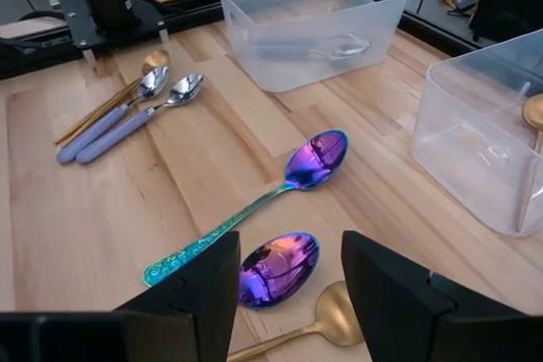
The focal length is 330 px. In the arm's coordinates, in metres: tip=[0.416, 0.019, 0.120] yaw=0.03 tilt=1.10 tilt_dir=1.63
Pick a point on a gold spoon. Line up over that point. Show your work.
Gold spoon: at (318, 319)
Spot straight below the gripper: (293, 356)
Gap right in the image ≈ 0.018 m
Gap up in the image ≈ 0.020 m
Image right, in the arm's axes = (cos(yaw), sin(yaw)) = (cos(0.03), sin(0.03)) = (1.000, 0.030)
Image up, in the arm's axes = (-sin(yaw), cos(yaw)) = (-0.030, 1.000)
Move = gap right × image right + gap up × image up = 0.018 × (1.000, 0.030) + 0.020 × (-0.030, 1.000) = (0.017, 0.021) m
New position = tip + move = (0.416, 0.019) + (0.017, 0.021) = (0.433, 0.040) m
Length of the move = √(0.017² + 0.021²) = 0.027 m
Lined up to begin with (within 0.02 m)? 0.027 ≥ 0.02, so no
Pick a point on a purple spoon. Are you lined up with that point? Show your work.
Purple spoon: at (277, 268)
Spot straight below the gripper: (293, 356)
Gap right in the image ≈ -0.008 m
Gap up in the image ≈ 0.046 m
Image right, in the arm's axes = (cos(yaw), sin(yaw)) = (cos(0.03), sin(0.03)) = (1.000, 0.030)
Image up, in the arm's axes = (-sin(yaw), cos(yaw)) = (-0.030, 1.000)
Move = gap right × image right + gap up × image up = -0.008 × (1.000, 0.030) + 0.046 × (-0.030, 1.000) = (-0.009, 0.046) m
New position = tip + move = (0.416, 0.019) + (-0.009, 0.046) = (0.407, 0.065) m
Length of the move = √((-0.009)² + 0.046²) = 0.047 m
Lined up (within 0.02 m)? 0.047 ≥ 0.02, so no
